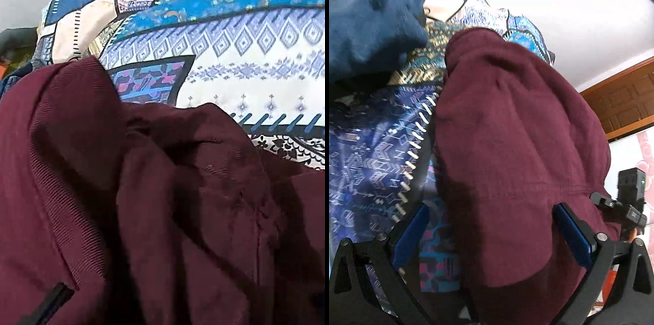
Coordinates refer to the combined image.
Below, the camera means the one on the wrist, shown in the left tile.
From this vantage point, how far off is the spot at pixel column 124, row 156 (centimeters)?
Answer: 10.6 centimeters.
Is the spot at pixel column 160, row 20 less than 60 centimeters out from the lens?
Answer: Yep.
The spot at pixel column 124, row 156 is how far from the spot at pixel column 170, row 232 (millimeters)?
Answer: 35 millimeters.
